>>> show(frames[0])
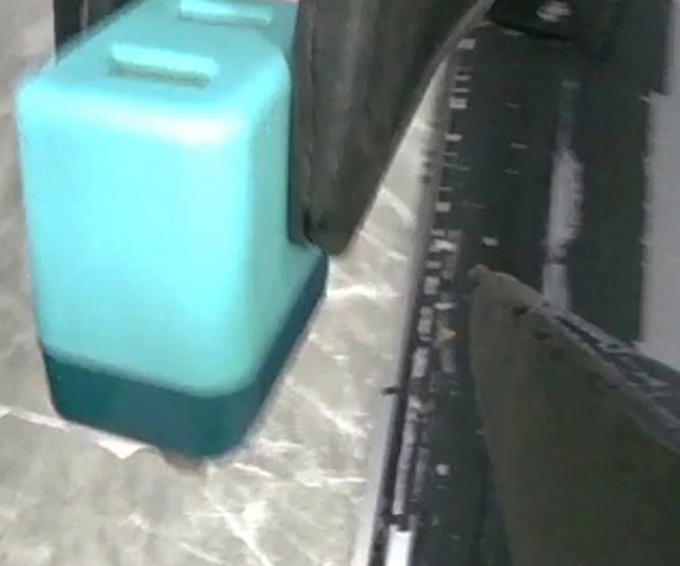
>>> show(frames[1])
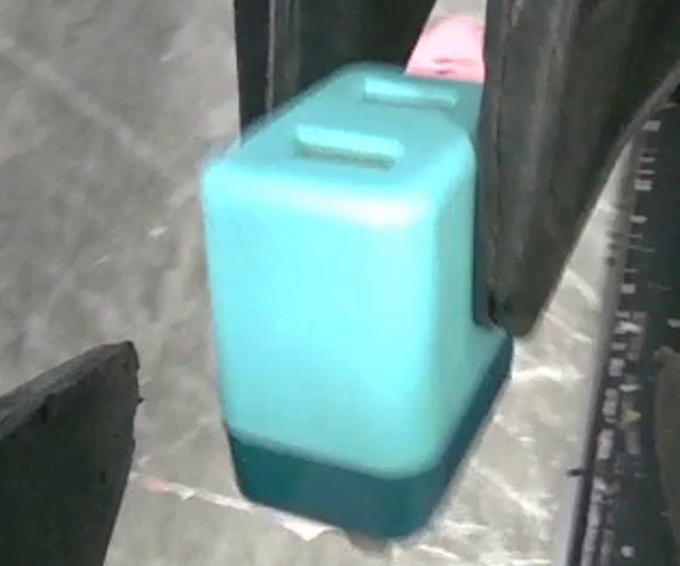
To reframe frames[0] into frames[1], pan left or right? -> left
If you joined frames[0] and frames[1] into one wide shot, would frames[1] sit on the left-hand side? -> yes
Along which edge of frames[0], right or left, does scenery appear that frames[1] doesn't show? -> right
